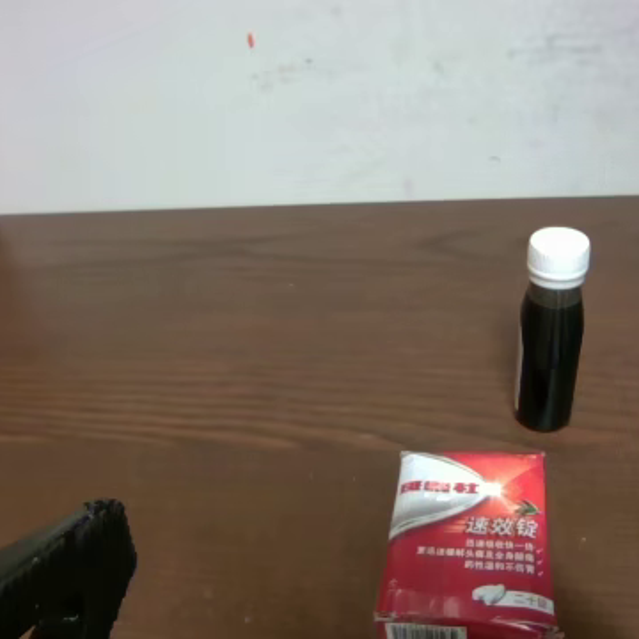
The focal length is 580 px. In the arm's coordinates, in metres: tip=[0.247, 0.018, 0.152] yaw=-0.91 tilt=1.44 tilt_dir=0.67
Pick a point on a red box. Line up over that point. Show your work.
Red box: at (467, 531)
Where the gripper would land: below the image
Error right in the image ≈ 0.024 m
Error up in the image ≈ 0.072 m
Image right, in the arm's axes = (cos(yaw), sin(yaw)) = (cos(-0.91), sin(-0.91)) = (0.614, -0.790)
Image up, in the arm's axes = (-sin(yaw), cos(yaw)) = (0.790, 0.614)
Move = error right · image right + error up · image up = 0.024 · (0.614, -0.790) + 0.072 · (0.790, 0.614) = (0.072, 0.025) m
New position = tip + move = (0.247, 0.018) + (0.072, 0.025) = (0.319, 0.043) m
Length of the move = √(0.072² + 0.025²) = 0.076 m
Lined up to begin with (within 0.02 m)? 0.076 ≥ 0.02, so no
